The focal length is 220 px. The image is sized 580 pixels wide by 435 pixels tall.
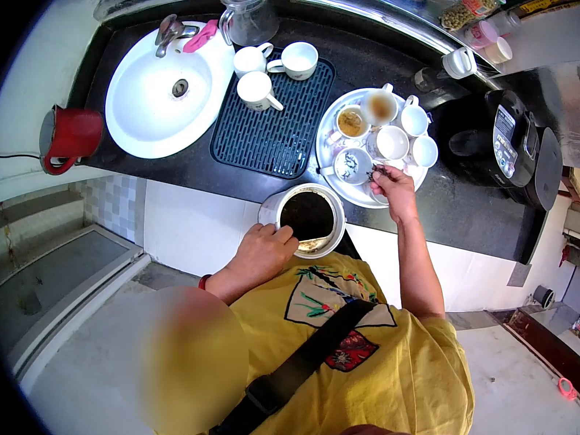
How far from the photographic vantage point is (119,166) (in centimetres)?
55.2

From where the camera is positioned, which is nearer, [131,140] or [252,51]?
[252,51]

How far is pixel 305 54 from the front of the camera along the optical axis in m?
0.394

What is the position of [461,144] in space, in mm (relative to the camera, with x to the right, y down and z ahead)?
(455, -203, 449)

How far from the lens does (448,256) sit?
1297 mm

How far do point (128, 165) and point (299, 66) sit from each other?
562 millimetres

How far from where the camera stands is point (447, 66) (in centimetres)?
31.9

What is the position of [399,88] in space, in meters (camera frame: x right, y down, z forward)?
(0.287, -0.358, 0.484)

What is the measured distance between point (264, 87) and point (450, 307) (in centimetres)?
196.0

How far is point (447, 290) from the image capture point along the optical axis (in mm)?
1350

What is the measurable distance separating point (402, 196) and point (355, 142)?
8.69 inches

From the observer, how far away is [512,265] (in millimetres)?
1339

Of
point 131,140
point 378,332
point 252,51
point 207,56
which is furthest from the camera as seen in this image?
point 131,140

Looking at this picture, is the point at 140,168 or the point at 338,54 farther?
the point at 140,168

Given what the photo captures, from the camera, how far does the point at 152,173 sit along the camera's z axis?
56.6 centimetres

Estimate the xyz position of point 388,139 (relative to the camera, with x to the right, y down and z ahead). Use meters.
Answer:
(0.218, -0.180, 0.449)

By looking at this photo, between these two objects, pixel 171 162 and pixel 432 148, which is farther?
pixel 171 162

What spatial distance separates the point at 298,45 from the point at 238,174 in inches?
13.40

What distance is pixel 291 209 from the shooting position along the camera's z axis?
503mm

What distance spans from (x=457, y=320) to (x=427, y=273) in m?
1.586

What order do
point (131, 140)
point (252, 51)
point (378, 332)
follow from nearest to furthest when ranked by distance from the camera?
1. point (378, 332)
2. point (252, 51)
3. point (131, 140)

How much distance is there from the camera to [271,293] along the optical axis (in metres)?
0.286

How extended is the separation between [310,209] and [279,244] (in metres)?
0.190
